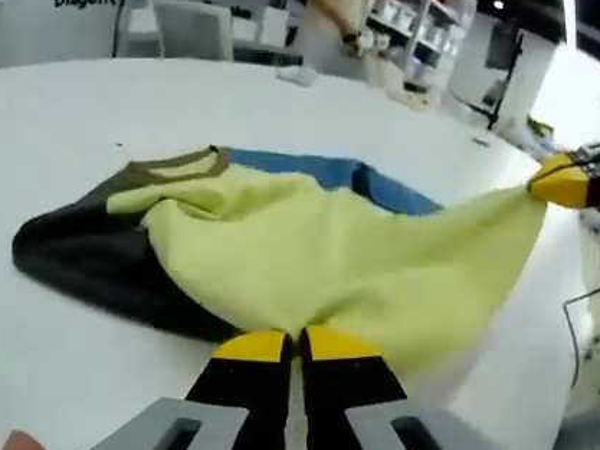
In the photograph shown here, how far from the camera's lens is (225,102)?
582 millimetres

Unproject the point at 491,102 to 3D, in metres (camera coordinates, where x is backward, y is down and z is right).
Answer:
(-1.699, -0.809, 1.344)

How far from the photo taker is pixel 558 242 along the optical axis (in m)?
0.522

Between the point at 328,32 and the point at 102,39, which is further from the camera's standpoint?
the point at 102,39

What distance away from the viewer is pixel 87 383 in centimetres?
13.9

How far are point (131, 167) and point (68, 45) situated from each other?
232.6 cm

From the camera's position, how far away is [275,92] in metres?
0.745

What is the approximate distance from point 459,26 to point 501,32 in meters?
3.053

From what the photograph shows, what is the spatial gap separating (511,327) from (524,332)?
0.023 metres

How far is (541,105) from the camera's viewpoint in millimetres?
3800

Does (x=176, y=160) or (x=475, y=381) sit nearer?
(x=475, y=381)

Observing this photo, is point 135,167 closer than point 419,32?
Yes

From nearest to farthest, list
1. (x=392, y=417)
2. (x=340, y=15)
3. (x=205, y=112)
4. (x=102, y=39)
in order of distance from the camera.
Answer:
(x=392, y=417)
(x=205, y=112)
(x=340, y=15)
(x=102, y=39)

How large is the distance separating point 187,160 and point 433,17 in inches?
191.78

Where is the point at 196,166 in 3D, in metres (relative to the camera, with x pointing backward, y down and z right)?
(-0.354, -0.070, -0.127)

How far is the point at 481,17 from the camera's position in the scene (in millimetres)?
3939

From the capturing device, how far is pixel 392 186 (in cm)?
46.5

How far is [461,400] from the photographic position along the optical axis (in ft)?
0.657

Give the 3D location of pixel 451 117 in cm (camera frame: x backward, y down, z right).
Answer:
(-139.7, -54.8, 80.1)

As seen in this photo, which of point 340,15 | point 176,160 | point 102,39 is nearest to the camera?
point 176,160

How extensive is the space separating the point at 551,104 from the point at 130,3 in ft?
19.643

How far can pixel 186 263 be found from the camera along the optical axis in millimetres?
177

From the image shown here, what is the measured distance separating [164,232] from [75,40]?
248.3 centimetres
